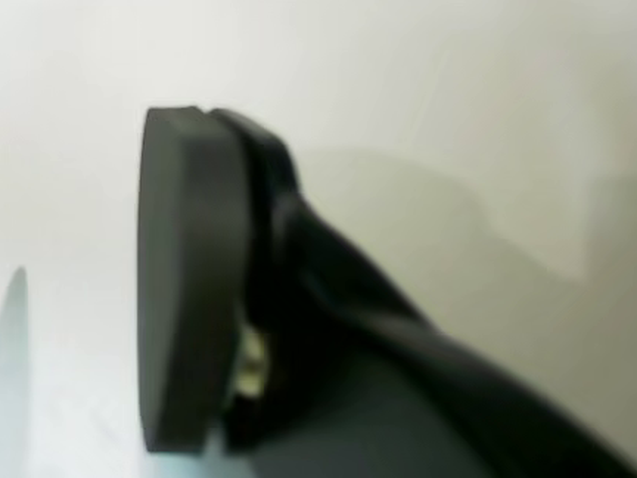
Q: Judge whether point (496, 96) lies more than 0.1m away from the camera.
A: yes
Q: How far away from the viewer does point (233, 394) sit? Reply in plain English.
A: That's 0.09m.
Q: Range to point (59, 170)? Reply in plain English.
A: Approximately 0.16m.
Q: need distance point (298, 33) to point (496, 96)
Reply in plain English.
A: 0.04m or so.
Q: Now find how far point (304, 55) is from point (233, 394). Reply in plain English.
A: Just about 0.09m.
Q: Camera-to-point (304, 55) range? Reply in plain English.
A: It's about 0.17m away.
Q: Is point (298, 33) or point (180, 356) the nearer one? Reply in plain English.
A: Point (180, 356), I think.
